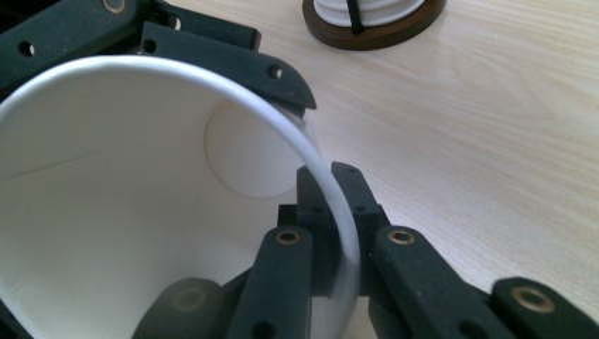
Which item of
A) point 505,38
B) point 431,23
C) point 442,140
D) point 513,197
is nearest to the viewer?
point 513,197

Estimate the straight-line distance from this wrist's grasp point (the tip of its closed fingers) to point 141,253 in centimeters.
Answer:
7.5

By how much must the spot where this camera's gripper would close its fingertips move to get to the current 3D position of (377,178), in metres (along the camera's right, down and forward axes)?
(0.035, -0.001, 0.057)

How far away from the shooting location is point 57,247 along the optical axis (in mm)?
93

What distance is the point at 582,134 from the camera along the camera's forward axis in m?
0.15

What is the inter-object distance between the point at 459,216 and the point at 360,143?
66 millimetres

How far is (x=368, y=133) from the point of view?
185 mm

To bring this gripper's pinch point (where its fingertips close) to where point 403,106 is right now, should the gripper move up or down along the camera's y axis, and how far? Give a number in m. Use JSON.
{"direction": "up", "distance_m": 0.045}

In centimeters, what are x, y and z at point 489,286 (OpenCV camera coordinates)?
(8.2, 5.0, 13.1)

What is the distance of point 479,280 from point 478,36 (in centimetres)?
15.3

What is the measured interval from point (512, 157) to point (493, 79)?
0.05 m

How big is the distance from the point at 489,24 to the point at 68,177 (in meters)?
0.24

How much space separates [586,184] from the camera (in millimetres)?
139

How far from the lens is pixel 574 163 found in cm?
14.5

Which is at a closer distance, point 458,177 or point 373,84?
point 458,177

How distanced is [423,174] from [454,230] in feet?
0.11

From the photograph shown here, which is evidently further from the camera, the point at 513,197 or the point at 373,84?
the point at 373,84

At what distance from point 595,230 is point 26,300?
20.9 cm

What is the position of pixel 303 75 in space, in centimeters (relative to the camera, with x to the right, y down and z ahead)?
(0.3, -6.8, 22.3)

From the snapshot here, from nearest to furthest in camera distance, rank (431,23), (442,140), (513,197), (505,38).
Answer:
1. (513,197)
2. (442,140)
3. (505,38)
4. (431,23)

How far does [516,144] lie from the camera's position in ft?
0.51

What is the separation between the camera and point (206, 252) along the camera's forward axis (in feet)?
0.45

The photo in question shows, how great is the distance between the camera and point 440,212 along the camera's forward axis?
151mm

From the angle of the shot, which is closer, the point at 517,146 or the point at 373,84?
the point at 517,146

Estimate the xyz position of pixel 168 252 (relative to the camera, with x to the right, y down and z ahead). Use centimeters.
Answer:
(-5.4, 3.5, 12.8)

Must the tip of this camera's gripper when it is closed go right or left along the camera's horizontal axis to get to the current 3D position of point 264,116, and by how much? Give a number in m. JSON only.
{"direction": "left", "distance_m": 0.017}

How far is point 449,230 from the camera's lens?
14.6 cm
